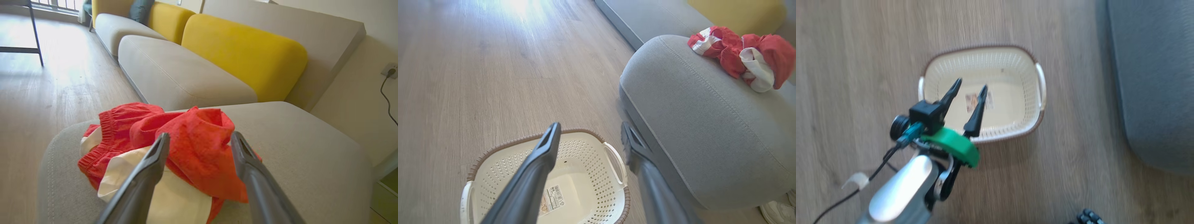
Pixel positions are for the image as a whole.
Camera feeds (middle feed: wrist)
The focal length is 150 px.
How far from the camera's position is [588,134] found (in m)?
0.400

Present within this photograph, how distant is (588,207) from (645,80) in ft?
1.410

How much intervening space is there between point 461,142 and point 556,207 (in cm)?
32.4

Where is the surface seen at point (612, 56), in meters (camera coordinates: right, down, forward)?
(0.109, -0.331, 0.994)

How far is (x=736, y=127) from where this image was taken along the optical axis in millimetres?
342

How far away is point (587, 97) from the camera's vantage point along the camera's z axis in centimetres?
69.6

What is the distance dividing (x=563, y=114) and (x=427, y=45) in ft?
1.990

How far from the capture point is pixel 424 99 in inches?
17.82

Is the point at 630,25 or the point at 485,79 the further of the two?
the point at 630,25

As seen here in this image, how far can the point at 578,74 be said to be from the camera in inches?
30.43

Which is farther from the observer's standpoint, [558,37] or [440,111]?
[558,37]

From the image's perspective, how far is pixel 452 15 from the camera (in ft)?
2.361

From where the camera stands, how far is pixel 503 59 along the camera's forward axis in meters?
0.660

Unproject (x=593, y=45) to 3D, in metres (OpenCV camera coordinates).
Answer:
(-0.011, -0.404, 0.999)

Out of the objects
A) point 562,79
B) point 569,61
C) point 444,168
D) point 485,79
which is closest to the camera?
point 444,168

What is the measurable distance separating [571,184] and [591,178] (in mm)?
61

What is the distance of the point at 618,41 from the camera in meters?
1.168
